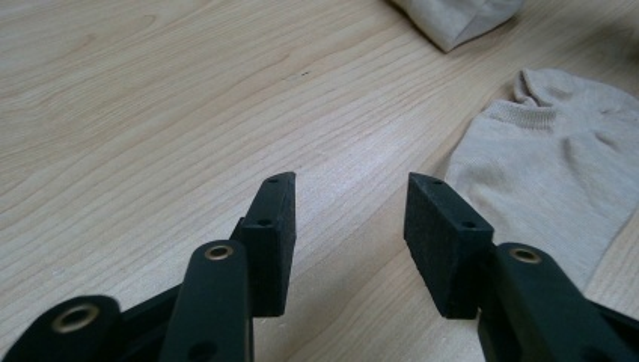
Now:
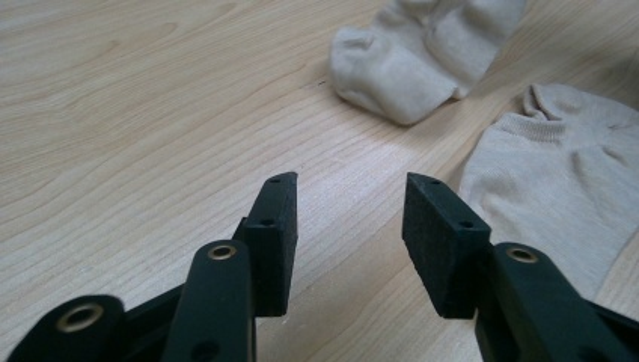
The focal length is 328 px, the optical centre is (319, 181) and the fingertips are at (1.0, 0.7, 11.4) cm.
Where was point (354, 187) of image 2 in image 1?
[338, 180]
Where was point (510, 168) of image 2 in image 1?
[498, 156]
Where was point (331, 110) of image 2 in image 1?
[314, 101]
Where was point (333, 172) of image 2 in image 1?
[316, 165]
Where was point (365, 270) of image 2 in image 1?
[348, 266]
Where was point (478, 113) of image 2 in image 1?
[467, 101]
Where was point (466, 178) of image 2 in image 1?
[452, 168]
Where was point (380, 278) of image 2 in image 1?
[363, 274]
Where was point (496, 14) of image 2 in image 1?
out of view
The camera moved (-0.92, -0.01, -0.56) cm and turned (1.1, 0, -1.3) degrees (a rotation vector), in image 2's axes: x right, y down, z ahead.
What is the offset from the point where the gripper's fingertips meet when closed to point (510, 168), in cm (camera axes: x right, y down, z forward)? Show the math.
In image 1: (498, 156)
Lens distortion: small
Corrected for the turn = (498, 156) rotated by (-1.1, 0, 1.3) degrees = (498, 166)
Parallax in x = 498 - 510 = -12 px
Pixels from centre = 498 - 319 = 179 px
Depth = (focal length * move right - pixels from centre * move ahead) / parallax = (328 * (-0.92) - 179 * (-0.56)) / (-12) = (-301.76 - (-100.24)) / (-12) = -201.52 / (-12) = 16.8 cm
Right of the camera = (x - centre x) * depth / focal length = (510 - 319) * 16.8 / 328 = 9.8 cm
Down from the camera = (y - centre y) * depth / focal length = (168 - 181) * 16.8 / 328 = -0.7 cm
From the fingertips = (right, down, depth) - fingertips = (9.8, -0.7, 16.8) - (1.0, 0.7, 11.4) = (8.8, -1.4, 5.4) cm
Would the fingertips close on that exact spot? no
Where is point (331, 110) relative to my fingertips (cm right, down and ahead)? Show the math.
In image 1: (314, 101)
Lens distortion: small
Corrected for the turn = (314, 101) rotated by (-1.1, 0, 1.3) degrees = (316, 108)
Parallax in x = 316 - 331 = -15 px
Pixels from centre = 316 - 319 = -3 px
Depth = (focal length * move right - pixels from centre * move ahead) / parallax = (328 * (-0.92) - (-3) * (-0.56)) / (-15) = (-301.76 - 1.68) / (-15) = -303.44 / (-15) = 20.2 cm
Right of the camera = (x - centre x) * depth / focal length = (331 - 319) * 20.2 / 328 = 0.7 cm
Down from the camera = (y - centre y) * depth / focal length = (110 - 181) * 20.2 / 328 = -4.4 cm
From the fingertips = (right, down, depth) - fingertips = (0.7, -4.4, 20.2) - (1.0, 0.7, 11.4) = (-0.3, -5.1, 8.8) cm
Would the fingertips close on that exact spot? no
